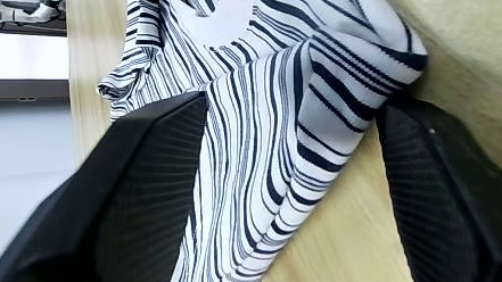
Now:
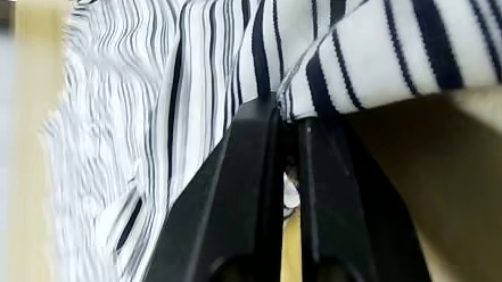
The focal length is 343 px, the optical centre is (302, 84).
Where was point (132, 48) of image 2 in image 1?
hidden
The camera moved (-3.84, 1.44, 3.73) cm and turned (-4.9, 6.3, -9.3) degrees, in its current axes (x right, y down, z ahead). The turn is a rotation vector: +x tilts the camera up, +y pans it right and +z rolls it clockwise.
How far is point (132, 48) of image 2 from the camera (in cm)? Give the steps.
In image 1: hidden, so can't triangulate
Depth by eye ≈ 20.4 cm
